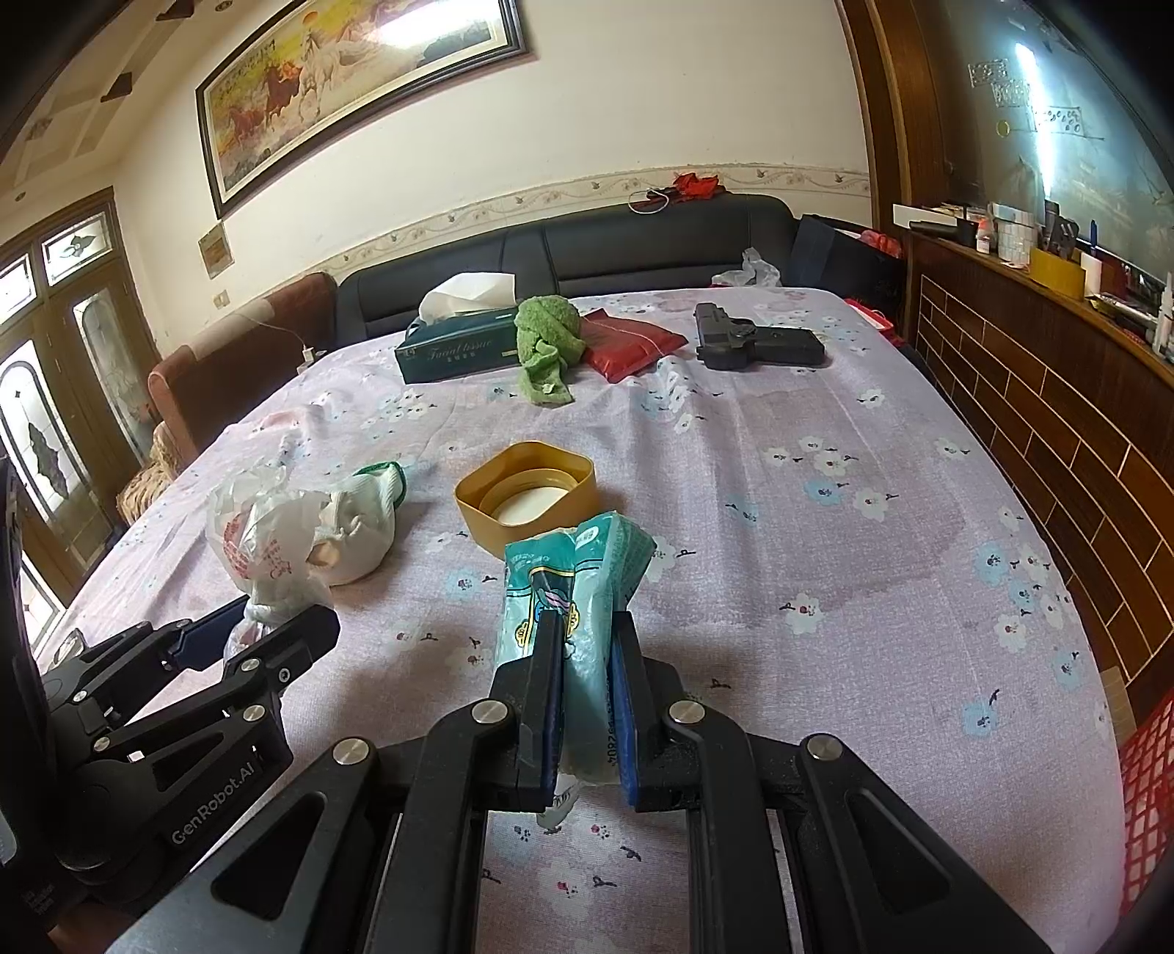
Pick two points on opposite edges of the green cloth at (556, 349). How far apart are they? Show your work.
True size ≈ 6.0 cm
Edge pixels: (518, 353), (584, 347)
Apparent size = √((584 - 518)² + (353 - 347)²) = 66 px
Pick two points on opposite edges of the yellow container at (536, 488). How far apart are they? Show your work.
True size ≈ 7.2 cm
Edge pixels: (465, 520), (592, 463)
Apparent size = √((592 - 465)² + (520 - 463)²) = 139 px
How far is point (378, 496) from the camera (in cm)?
25.5
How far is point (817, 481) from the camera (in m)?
0.229
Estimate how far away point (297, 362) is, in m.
1.520
